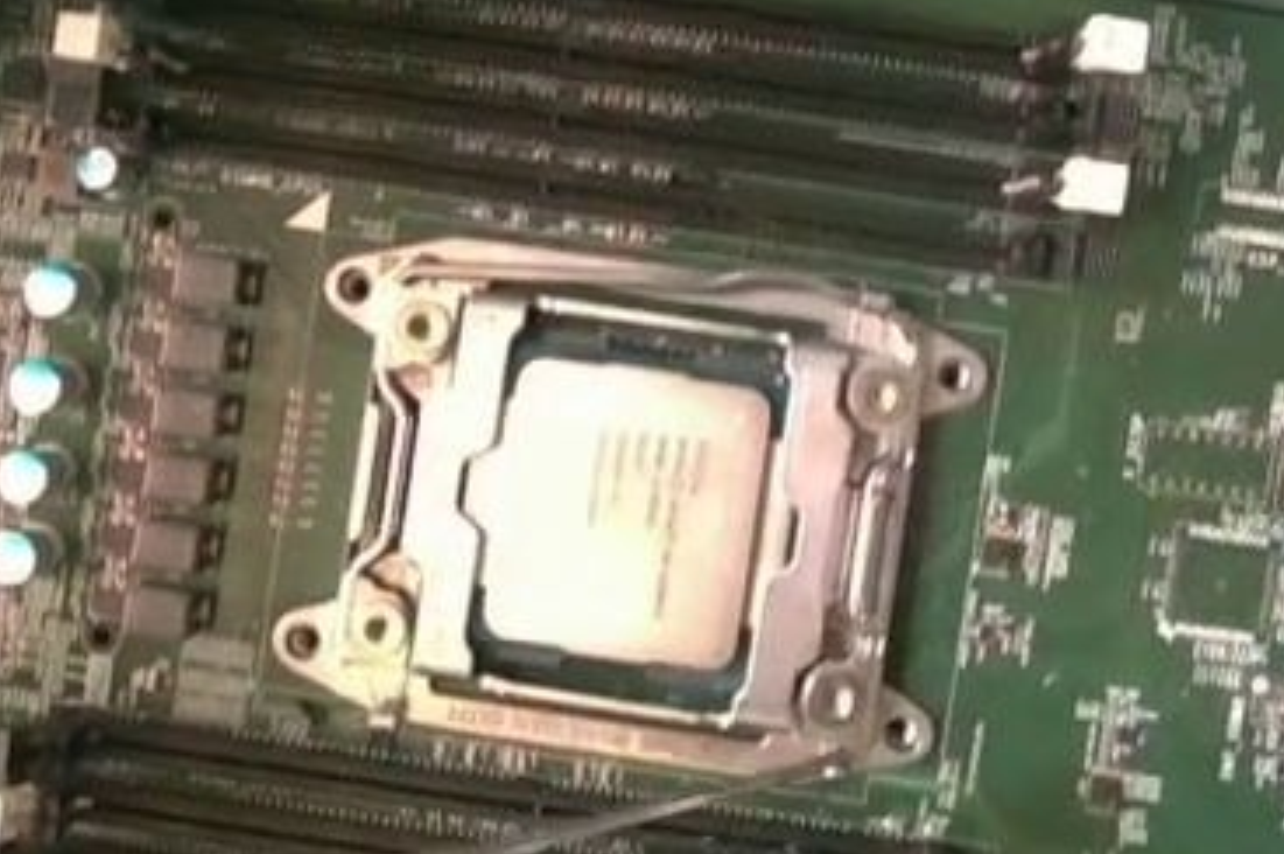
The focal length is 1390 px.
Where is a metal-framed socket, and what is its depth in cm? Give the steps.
Position in the image: (879, 544)
Edges: (358, 467), (902, 549)
Size in the image = sqrt((902 - 358)^2 + (549 - 467)^2) = 550 px
Physical size: about 8.5 cm
Depth = focal length * physical size / size in the image = 1390 * 8.5 / 550 = 21.5 cm
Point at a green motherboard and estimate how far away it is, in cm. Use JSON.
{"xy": [1243, 575], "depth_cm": 21.7}
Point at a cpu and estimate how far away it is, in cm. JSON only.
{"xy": [628, 502], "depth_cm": 21.1}
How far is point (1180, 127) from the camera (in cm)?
21.8
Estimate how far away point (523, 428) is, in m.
0.21
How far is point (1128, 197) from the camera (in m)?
0.22
